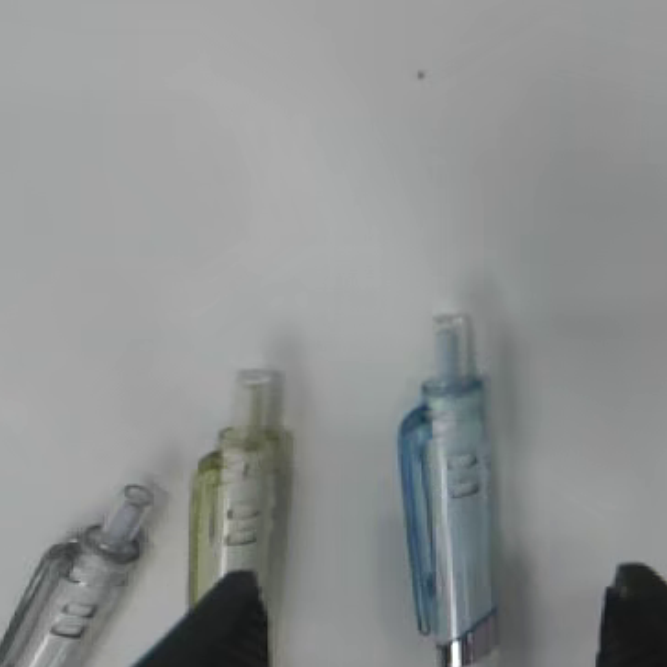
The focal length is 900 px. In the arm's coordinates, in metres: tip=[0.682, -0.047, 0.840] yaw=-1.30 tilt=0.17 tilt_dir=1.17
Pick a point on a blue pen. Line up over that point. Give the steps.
Blue pen: pixel (446, 481)
Going straight down, the gripper lands at: (453, 478)
Offset right in the image ≈ -0.001 m
Offset up in the image ≈ -0.001 m
Image right, in the arm's axes = (cos(yaw), sin(yaw)) = (cos(-1.30), sin(-1.30)) = (0.267, -0.964)
Image up, in the arm's axes = (-sin(yaw), cos(yaw)) = (0.964, 0.267)
Move = offset right × image right + offset up × image up = -0.001 × (0.267, -0.964) + (-0.001) × (0.964, 0.267) = (-0.001, 0.001) m
Goal = tip + move = (0.682, -0.047) + (-0.001, 0.001) = (0.681, -0.046) m
Distance to move = √((-0.001)² + 0.001²) = 0.001 m
Lined up before moving (within 0.02 m)? 0.001 < 0.02, so yes
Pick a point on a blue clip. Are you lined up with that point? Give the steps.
Blue clip: pixel (415, 429)
Going straight down, the gripper lands at: (453, 478)
Offset right in the image ≈ -0.007 m
Offset up in the image ≈ 0.008 m
Image right, in the arm's axes = (cos(yaw), sin(yaw)) = (cos(-1.30), sin(-1.30)) = (0.267, -0.964)
Image up, in the arm's axes = (-sin(yaw), cos(yaw)) = (0.964, 0.267)
Move = offset right × image right + offset up × image up = -0.007 × (0.267, -0.964) + 0.008 × (0.964, 0.267) = (0.006, 0.009) m
Goal = tip + move = (0.682, -0.047) + (0.006, 0.009) = (0.688, -0.038) m
Distance to move = √(0.006² + 0.009²) = 0.011 m
Lined up (within 0.02 m)? 0.011 < 0.02, so yes
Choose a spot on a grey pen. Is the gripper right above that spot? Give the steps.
Grey pen: pixel (79, 576)
Going straight down, the gripper lands at: (453, 478)
Offset right in the image ≈ -0.068 m
Offset up in the image ≈ -0.021 m
Image right, in the arm's axes = (cos(yaw), sin(yaw)) = (cos(-1.30), sin(-1.30)) = (0.267, -0.964)
Image up, in the arm's axes = (-sin(yaw), cos(yaw)) = (0.964, 0.267)
Move = offset right × image right + offset up × image up = -0.068 × (0.267, -0.964) + (-0.021) × (0.964, 0.267) = (-0.038, 0.060) m
Goal = tip + move = (0.682, -0.047) + (-0.038, 0.060) = (0.644, 0.013) m
Distance to move = √((-0.038)² + 0.060²) = 0.071 m
Lined up (within 0.02 m)? 0.071 ≥ 0.02, so no
